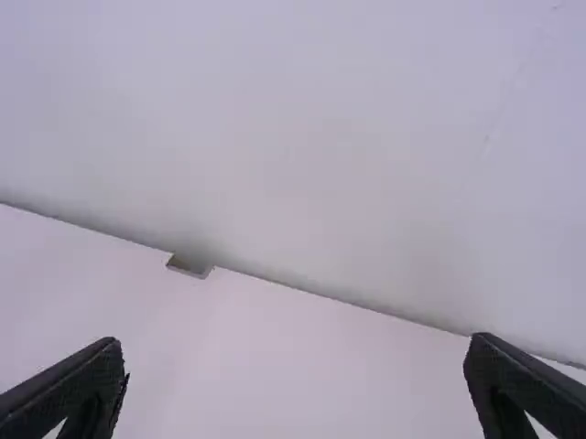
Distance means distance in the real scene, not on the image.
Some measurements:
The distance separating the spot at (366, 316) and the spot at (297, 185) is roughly two hundred fifteen millimetres.
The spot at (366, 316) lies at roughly five hundred twelve millimetres from the camera.
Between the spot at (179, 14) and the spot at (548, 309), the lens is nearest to the spot at (179, 14).
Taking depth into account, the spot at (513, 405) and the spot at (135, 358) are four hundred twenty-five millimetres apart.
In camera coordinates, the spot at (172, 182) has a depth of five hundred four millimetres.
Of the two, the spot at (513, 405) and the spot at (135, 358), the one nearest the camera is the spot at (513, 405).
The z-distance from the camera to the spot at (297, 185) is four hundred fifty-six millimetres.
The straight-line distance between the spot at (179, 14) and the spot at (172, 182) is two hundred fifteen millimetres.
